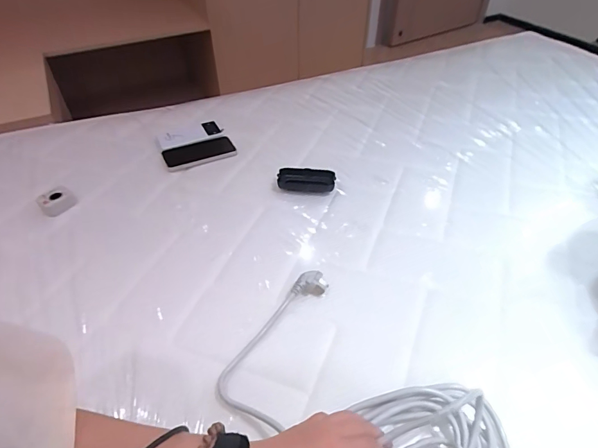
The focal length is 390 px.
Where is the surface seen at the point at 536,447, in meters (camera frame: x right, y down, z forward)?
(0.276, 0.259, 0.455)

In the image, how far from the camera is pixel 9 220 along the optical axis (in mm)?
759

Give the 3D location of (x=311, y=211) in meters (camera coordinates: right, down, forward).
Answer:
(0.024, -0.024, 0.738)

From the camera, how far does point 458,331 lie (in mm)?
560

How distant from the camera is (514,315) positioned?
1.895 ft

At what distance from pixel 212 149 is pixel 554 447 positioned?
2.586 feet

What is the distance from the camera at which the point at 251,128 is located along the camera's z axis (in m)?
1.019

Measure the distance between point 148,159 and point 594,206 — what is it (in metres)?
0.923

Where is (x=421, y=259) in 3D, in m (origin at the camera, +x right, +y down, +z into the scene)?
(0.206, 0.060, 0.657)

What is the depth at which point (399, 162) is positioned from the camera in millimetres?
857

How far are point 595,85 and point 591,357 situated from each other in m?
0.992

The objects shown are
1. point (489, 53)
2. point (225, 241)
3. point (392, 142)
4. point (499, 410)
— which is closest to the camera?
point (499, 410)

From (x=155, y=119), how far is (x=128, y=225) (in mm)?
436

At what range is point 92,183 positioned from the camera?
82.0cm

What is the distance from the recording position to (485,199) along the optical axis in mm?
764

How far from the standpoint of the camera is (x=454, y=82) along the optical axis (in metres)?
1.171

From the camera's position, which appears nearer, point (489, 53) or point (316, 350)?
point (316, 350)

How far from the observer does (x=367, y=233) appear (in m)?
0.702

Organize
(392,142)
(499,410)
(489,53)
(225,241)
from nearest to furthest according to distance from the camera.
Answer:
(499,410)
(225,241)
(392,142)
(489,53)

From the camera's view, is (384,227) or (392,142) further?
(392,142)

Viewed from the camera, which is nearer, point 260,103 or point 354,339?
point 354,339

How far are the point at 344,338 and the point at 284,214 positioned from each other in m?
0.274

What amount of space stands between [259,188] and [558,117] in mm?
830
